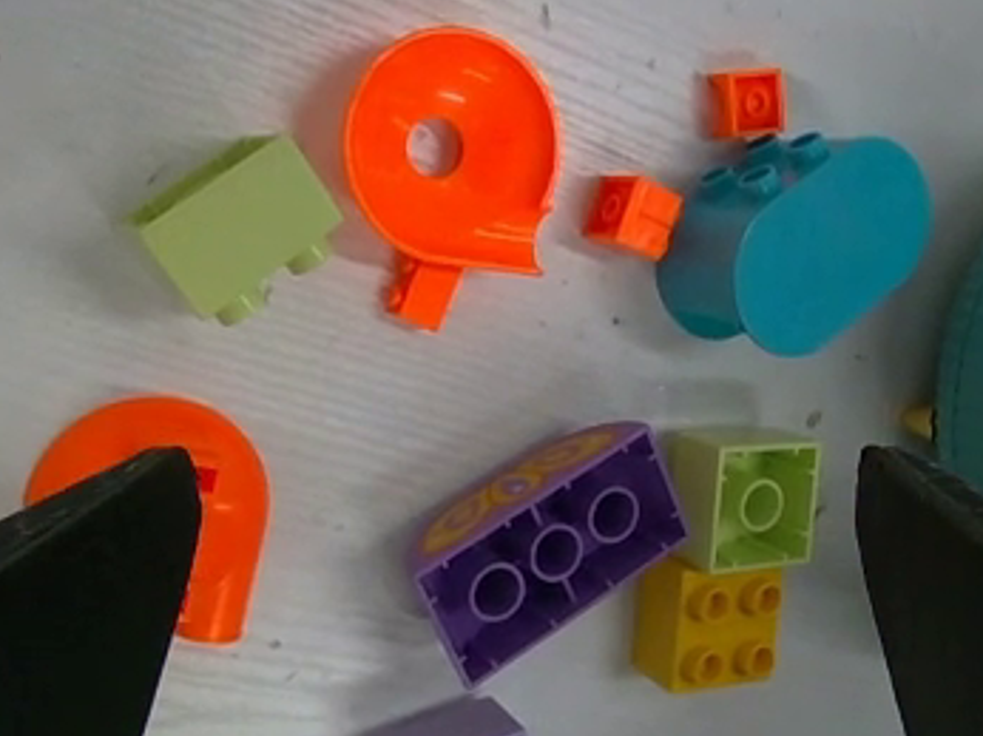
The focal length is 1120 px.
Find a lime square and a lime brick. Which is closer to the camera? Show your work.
Lime square: at (742, 498), depth ≈ 27.0 cm
Lime brick: at (237, 223), depth ≈ 19.4 cm
Depths: 19.4 < 27.0
Closer: lime brick
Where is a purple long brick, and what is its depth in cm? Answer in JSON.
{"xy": [549, 549], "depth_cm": 25.3}
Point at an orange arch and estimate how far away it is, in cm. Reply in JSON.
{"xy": [234, 529], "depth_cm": 22.5}
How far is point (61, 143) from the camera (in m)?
0.21
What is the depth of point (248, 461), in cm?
23.0
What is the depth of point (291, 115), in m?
0.23
